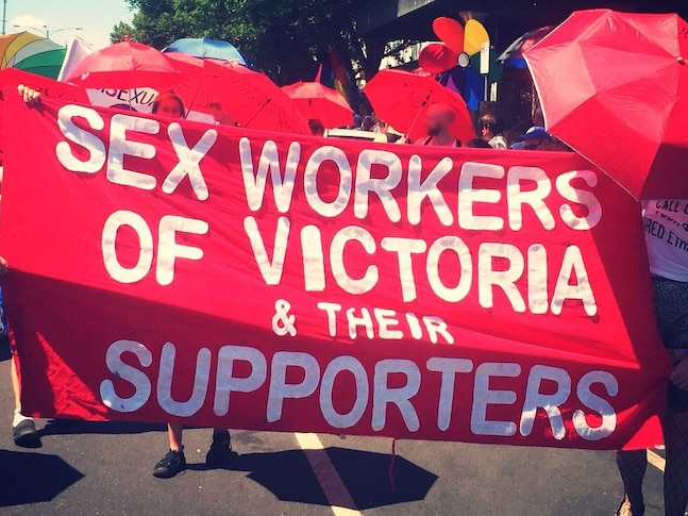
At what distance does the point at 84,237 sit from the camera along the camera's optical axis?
330 centimetres

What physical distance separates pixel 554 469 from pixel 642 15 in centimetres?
266

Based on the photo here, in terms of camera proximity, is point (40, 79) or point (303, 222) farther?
point (40, 79)

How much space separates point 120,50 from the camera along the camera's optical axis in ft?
22.1

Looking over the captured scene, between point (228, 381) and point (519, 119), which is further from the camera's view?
point (519, 119)

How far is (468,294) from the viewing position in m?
3.35

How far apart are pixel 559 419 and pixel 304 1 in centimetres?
2675

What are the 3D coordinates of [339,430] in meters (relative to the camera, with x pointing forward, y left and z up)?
(3.34, 0.02, -0.73)

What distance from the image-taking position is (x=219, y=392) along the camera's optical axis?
3.32 metres

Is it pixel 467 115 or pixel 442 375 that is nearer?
pixel 442 375

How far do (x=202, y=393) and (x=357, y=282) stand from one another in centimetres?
80

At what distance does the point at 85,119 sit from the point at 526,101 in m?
20.3

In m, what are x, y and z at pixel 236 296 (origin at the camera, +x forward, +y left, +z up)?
(3.31, 0.45, -0.16)

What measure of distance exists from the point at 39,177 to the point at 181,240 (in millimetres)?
629

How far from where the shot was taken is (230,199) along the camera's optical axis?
3418mm

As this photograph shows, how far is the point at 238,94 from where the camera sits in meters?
6.79

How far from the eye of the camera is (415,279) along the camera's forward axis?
3370mm

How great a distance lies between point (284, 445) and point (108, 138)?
7.83 ft

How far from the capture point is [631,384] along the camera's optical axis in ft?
10.7

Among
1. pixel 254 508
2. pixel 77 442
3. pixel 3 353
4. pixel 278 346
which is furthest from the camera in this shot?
pixel 3 353

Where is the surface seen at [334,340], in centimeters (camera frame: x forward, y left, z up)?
(331, 4, -35)

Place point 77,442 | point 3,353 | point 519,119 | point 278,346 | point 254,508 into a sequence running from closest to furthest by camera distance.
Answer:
point 278,346
point 254,508
point 77,442
point 3,353
point 519,119

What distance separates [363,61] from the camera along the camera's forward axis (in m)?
26.9
